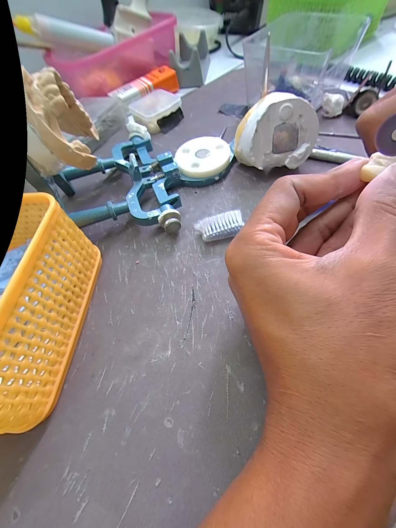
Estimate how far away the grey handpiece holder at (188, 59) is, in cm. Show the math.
Edges: (182, 33), (182, 88)
Actual size ≈ 8.6 cm
Size in pixels = 88 − 33 = 55 px
Focal length ≈ 220 px
Depth = focal length × actual size ÷ size in pixels = 220 × 8.6 ÷ 55 = 34.4 cm
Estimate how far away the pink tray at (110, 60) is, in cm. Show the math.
Edges: (47, 65), (175, 17)
Actual size ≈ 20.3 cm
Size in pixels = √((175 − 47)² + (65 − 17)²) = 137 px
Depth = focal length × actual size ÷ size in pixels = 220 × 20.3 ÷ 137 = 32.6 cm
